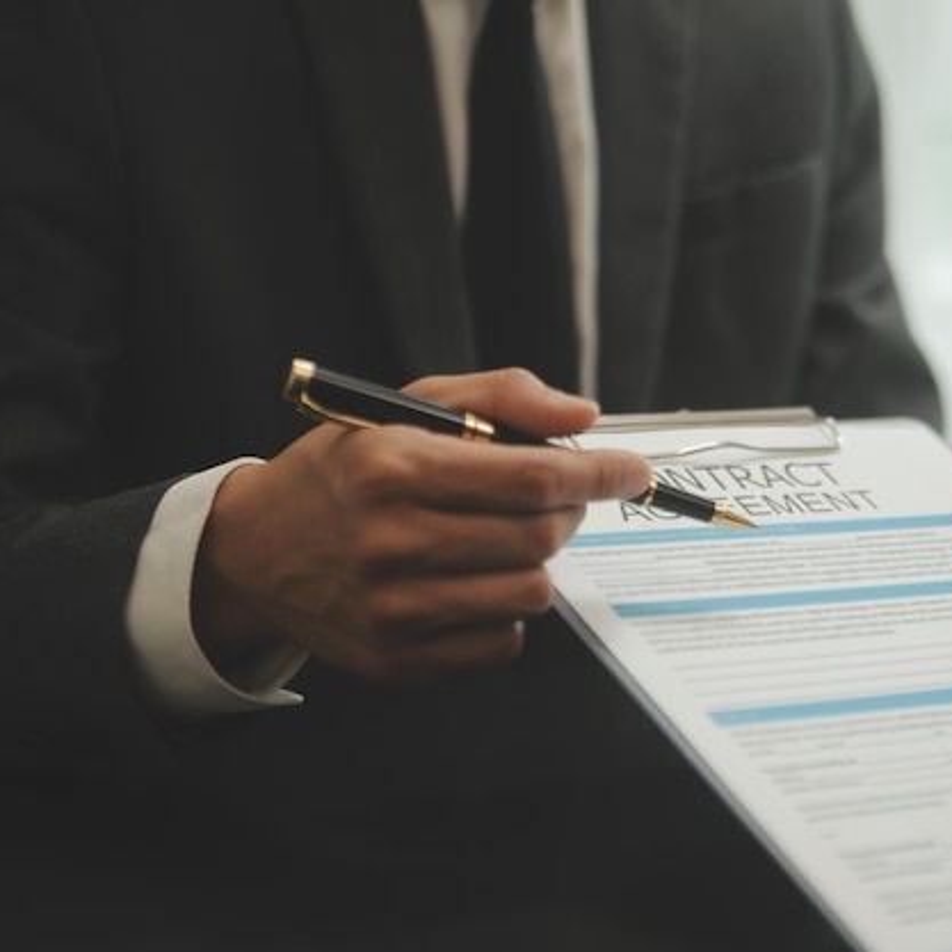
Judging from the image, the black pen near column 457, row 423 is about 0.13 m long.
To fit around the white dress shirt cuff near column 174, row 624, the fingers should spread 0.06 m.
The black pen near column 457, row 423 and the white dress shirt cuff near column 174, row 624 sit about 0.10 m from each other.
